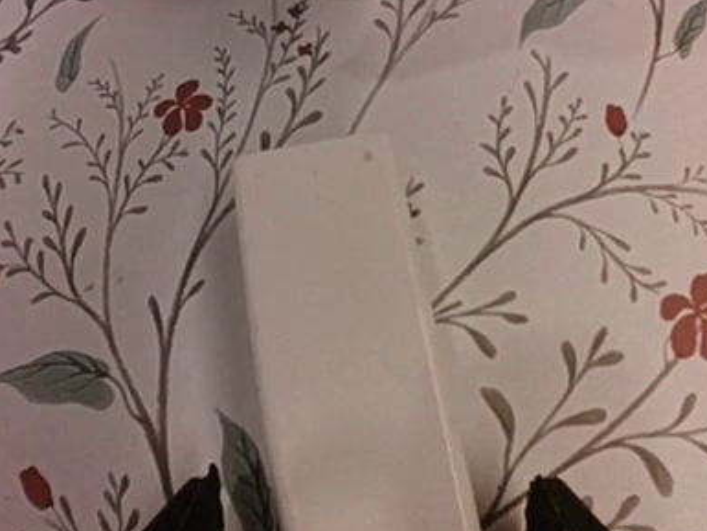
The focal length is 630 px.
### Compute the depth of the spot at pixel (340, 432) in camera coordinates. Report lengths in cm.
9.0 centimeters.

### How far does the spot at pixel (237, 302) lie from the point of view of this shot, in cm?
Maybe 12.3 centimeters.

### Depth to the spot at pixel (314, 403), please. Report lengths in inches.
Roughly 3.6 inches from the viewpoint.

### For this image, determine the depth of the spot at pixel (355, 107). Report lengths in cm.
Approximately 13.6 centimeters.

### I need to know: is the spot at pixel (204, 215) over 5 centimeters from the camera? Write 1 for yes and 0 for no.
1

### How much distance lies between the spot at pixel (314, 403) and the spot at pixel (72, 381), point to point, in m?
Just about 0.059 meters.

